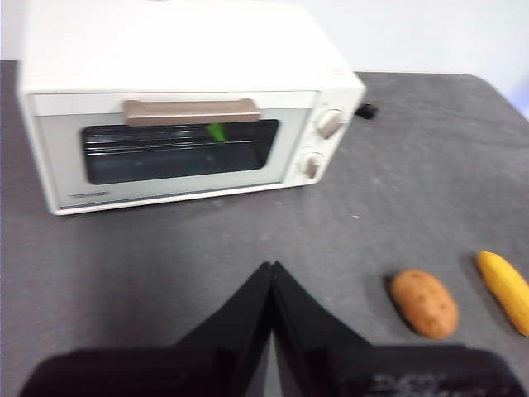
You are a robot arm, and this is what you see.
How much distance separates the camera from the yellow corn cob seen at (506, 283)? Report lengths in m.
0.53 m, roughly.
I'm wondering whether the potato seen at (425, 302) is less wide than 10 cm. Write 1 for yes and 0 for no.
1
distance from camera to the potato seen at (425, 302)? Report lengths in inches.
Somewhere near 18 in.
